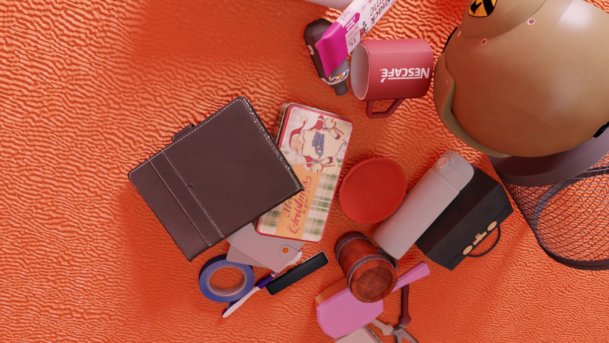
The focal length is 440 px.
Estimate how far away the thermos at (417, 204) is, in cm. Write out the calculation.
Opposite edges: (464, 158), (384, 250)
Actual size across the line of sight ≈ 21.3 cm
Apparent size = √((464 - 384)² + (250 - 158)²) = 122 px
Distance = focal length × actual size / apparent size = 440 × 21.3 / 122 = 76.8 cm
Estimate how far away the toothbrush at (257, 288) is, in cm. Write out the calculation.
Opposite edges: (222, 315), (301, 252)
Actual size across the line of sight ≈ 18.0 cm
Apparent size = √((301 - 222)² + (315 - 252)²) = 101 px
Distance = focal length × actual size / apparent size = 440 × 18.0 / 101 = 78.4 cm
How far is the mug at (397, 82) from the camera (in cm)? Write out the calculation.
Opposite edges: (349, 75), (432, 75)
Actual size across the line of sight ≈ 12.3 cm
Apparent size = 432 - 349 = 83 px
Distance = focal length × actual size / apparent size = 440 × 12.3 / 83 = 65.2 cm
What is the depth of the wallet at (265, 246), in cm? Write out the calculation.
Opposite edges: (226, 238), (293, 263)
Actual size across the line of sight ≈ 12.0 cm
Apparent size = √((293 - 226)² + (263 - 238)²) = 72 px
Distance = focal length × actual size / apparent size = 440 × 12.0 / 72 = 73.3 cm
